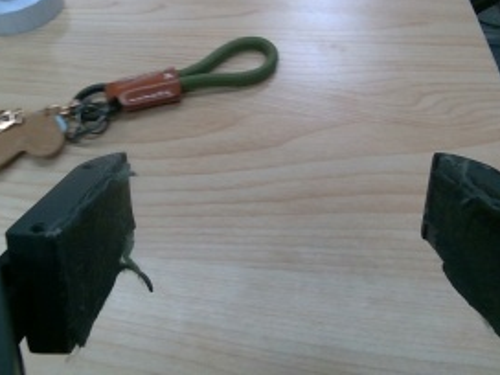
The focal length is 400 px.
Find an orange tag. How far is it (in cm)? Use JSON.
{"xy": [144, 90], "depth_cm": 21.1}
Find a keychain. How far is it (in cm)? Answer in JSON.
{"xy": [10, 133], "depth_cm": 20.2}
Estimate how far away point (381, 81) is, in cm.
23.2
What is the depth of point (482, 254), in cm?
7.5
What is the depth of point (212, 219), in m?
0.18
